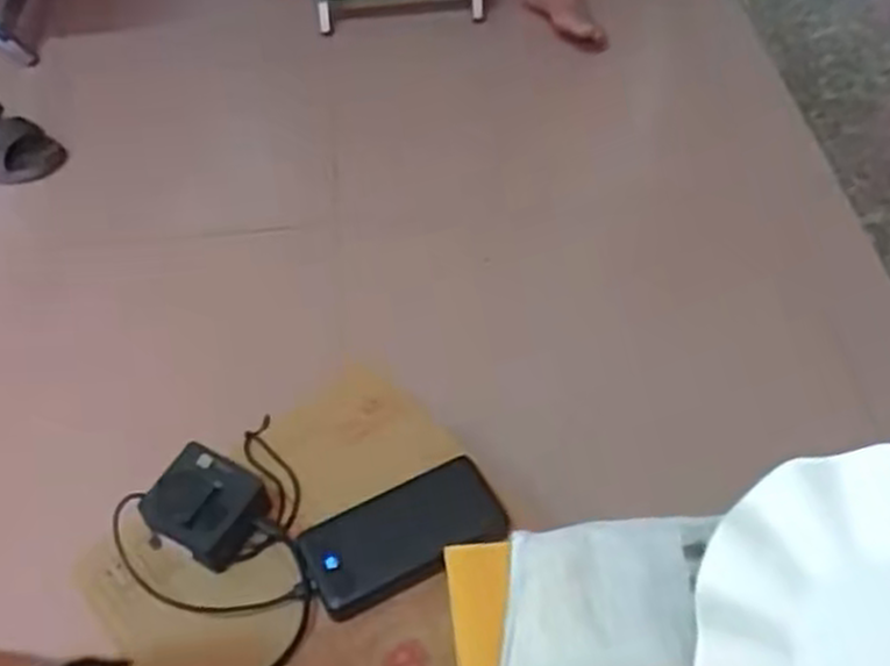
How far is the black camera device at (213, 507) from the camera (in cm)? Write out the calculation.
Opposite edges: (160, 476), (257, 538)
True span ≈ 9.3 cm
Span in the image = √((257 − 160)² + (538 − 476)²) = 115 px
Focal length ≈ 900 px
Depth = focal length × true span ÷ span in the image = 900 × 9.3 ÷ 115 = 72.8 cm
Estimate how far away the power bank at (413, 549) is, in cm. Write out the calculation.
Opposite edges: (310, 584), (493, 490)
True span ≈ 16.1 cm
Span in the image = √((493 − 310)² + (584 − 490)²) = 206 px
Depth = focal length × true span ÷ span in the image = 900 × 16.1 ÷ 206 = 70.3 cm
